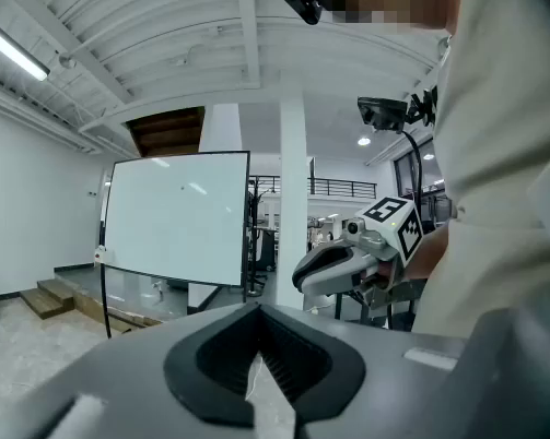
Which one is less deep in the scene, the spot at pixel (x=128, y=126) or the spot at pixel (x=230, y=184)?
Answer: the spot at pixel (x=230, y=184)
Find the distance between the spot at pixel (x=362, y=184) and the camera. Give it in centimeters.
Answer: ~657.1 centimetres
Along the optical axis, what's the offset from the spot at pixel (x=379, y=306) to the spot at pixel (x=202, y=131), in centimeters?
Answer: ~140.9 centimetres
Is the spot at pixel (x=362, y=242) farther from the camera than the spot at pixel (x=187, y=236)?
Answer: no
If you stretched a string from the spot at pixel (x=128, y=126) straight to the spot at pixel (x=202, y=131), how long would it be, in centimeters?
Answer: ~146.6 centimetres
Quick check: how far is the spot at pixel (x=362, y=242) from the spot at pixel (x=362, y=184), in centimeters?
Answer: ~743.8 centimetres
